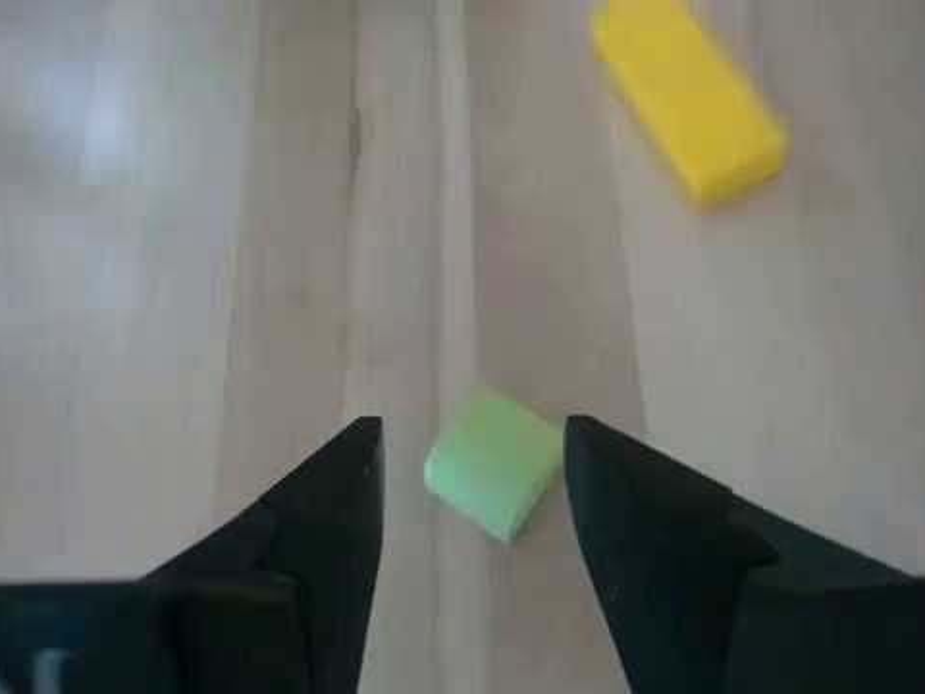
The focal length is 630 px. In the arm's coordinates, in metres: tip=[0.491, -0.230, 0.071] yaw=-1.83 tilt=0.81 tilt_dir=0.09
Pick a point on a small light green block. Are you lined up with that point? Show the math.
Small light green block: pixel (494, 465)
Where the gripper would land if it went straight down: (547, 509)
Offset right in the image ~ -0.014 m
Offset up in the image ~ 0.012 m
Image right, in the arm's axes = (cos(yaw), sin(yaw)) = (cos(-1.83), sin(-1.83)) = (-0.256, -0.967)
Image up, in the arm's axes = (-sin(yaw), cos(yaw)) = (0.967, -0.256)
Move = offset right * image right + offset up * image up = -0.014 * (-0.256, -0.967) + 0.012 * (0.967, -0.256) = (0.015, 0.010) m
New position = tip + move = (0.491, -0.230) + (0.015, 0.010) = (0.506, -0.220) m
Distance to move = sqrt(0.015**2 + 0.010**2) = 0.018 m
Lined up (within 0.02 m)? 0.018 < 0.02, so yes
